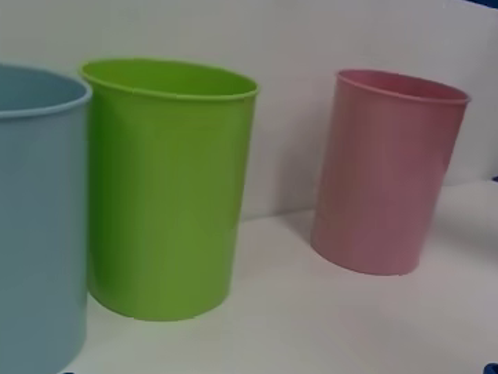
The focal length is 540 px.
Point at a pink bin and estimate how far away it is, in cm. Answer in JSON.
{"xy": [385, 175], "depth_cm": 58.6}
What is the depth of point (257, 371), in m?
0.460
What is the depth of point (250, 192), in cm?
72.4
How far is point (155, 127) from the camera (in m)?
0.420
